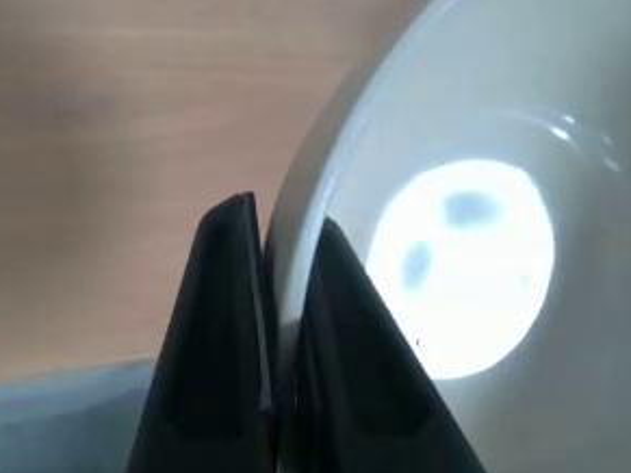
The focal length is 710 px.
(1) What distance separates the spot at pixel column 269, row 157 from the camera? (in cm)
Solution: about 33.7 cm
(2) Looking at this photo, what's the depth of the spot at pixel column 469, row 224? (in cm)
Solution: about 16.2 cm
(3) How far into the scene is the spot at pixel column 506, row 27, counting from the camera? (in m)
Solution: about 0.135 m
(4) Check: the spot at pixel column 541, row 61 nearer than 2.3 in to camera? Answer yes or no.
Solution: no
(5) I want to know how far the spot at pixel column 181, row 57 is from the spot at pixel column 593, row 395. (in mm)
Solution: about 230 mm
